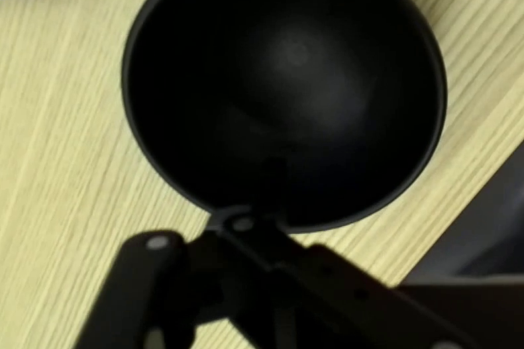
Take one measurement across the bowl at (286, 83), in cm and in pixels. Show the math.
Real span ≈ 11.9 cm
Edges: (126, 42), (442, 122)
Apparent span = √((442 - 126)² + (122 - 42)²) = 326 px
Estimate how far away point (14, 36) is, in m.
0.237
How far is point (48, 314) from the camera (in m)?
0.335
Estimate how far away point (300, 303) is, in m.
0.090
